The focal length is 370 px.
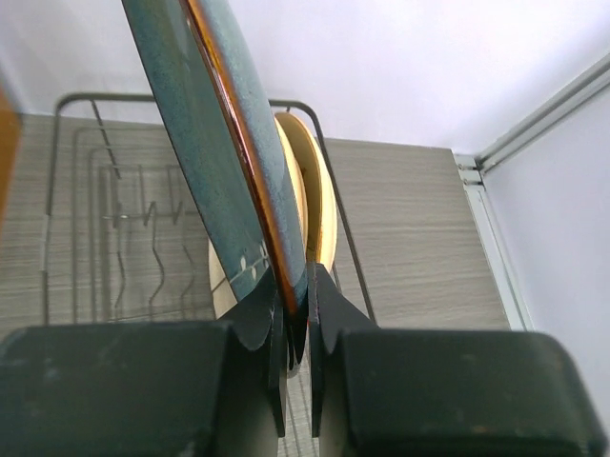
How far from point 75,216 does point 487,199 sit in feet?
2.045

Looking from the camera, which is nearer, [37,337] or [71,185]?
[37,337]

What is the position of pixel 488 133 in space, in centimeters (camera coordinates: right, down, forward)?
(30.2, -15.7, 61.6)

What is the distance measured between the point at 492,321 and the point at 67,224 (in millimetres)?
546

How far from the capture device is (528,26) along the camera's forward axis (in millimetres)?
418

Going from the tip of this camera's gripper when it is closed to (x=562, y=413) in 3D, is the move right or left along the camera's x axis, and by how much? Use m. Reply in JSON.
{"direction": "right", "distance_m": 0.023}

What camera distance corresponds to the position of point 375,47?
0.415 metres

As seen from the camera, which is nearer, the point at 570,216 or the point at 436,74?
the point at 436,74

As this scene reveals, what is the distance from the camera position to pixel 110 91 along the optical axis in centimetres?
42.0

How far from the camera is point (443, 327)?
0.490 metres

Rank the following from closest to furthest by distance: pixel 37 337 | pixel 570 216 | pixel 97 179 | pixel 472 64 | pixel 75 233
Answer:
pixel 37 337 → pixel 75 233 → pixel 97 179 → pixel 472 64 → pixel 570 216

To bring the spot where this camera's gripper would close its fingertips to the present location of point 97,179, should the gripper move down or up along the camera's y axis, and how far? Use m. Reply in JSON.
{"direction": "up", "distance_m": 0.073}

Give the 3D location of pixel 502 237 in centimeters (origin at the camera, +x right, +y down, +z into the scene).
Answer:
(33.7, 1.6, 63.6)

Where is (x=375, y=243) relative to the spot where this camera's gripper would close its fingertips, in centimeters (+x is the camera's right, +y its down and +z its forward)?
(9.6, 0.3, 35.8)

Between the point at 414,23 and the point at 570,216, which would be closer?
the point at 414,23

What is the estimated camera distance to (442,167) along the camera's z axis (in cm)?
60.9

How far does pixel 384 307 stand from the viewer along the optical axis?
18.66 inches

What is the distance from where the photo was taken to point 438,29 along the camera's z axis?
40.4 centimetres

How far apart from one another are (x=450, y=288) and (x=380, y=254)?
0.112 meters

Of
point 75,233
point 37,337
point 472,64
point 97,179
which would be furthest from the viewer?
point 472,64

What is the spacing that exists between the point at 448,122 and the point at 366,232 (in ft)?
0.733

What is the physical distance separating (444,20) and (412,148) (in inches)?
9.06

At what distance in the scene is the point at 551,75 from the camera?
0.503 metres

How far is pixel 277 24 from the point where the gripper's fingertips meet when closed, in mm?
314

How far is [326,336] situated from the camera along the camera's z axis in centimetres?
7.6

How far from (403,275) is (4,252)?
45.2cm

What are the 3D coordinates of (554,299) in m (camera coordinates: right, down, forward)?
(0.382, 0.110, 0.569)
